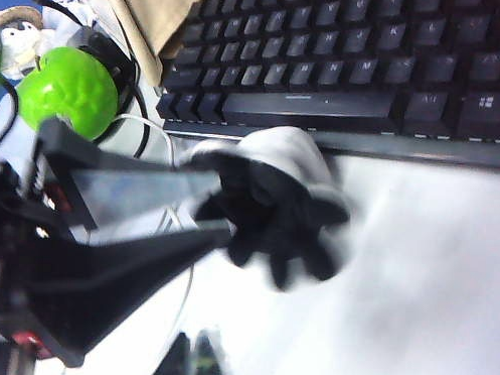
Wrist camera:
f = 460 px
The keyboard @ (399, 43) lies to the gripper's right.
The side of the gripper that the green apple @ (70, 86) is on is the left.
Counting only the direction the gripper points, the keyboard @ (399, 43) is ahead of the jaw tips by 6in.
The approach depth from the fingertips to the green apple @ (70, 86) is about 11in.
